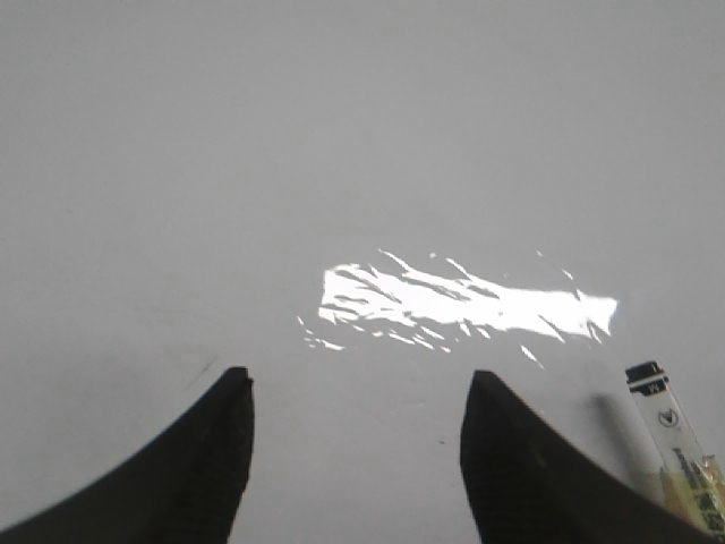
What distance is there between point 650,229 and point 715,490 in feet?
0.45

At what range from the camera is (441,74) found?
0.33 m

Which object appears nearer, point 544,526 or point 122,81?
point 544,526

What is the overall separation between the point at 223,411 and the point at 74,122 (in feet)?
0.80

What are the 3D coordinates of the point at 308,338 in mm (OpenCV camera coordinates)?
(-25, 40, 252)

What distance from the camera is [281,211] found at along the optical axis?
10.92 inches

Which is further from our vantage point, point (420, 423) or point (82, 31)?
point (82, 31)

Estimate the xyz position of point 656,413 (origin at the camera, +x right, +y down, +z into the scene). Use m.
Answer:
(0.118, 0.066, 0.227)

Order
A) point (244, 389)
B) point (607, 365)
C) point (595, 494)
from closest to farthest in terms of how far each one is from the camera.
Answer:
point (595, 494), point (244, 389), point (607, 365)

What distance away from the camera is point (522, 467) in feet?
0.27

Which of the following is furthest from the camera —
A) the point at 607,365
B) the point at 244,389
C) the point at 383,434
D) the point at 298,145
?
the point at 298,145

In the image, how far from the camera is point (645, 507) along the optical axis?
0.07 metres

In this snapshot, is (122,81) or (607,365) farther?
(122,81)

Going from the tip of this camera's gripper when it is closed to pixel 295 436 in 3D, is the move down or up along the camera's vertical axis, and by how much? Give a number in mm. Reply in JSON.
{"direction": "down", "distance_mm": 45}

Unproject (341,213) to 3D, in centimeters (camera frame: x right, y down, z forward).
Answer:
(-1.1, -1.8, 28.2)

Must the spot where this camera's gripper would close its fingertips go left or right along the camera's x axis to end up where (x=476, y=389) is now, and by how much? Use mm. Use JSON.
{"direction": "right", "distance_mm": 22}

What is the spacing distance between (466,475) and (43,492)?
0.18 meters

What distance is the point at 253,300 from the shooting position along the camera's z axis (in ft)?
0.84

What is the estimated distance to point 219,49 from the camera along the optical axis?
31.8 cm

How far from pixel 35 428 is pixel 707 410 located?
0.960 ft

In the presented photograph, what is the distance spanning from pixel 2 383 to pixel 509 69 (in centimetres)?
30.6

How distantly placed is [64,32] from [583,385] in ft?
1.07

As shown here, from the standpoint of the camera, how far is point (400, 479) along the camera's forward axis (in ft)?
0.76

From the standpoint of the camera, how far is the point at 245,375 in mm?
105

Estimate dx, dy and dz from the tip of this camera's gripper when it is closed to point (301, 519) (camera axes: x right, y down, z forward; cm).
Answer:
(-2.4, 7.3, 10.5)

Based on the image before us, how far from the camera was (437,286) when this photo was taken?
27.1 centimetres

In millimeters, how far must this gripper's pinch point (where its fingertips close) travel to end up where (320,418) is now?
129
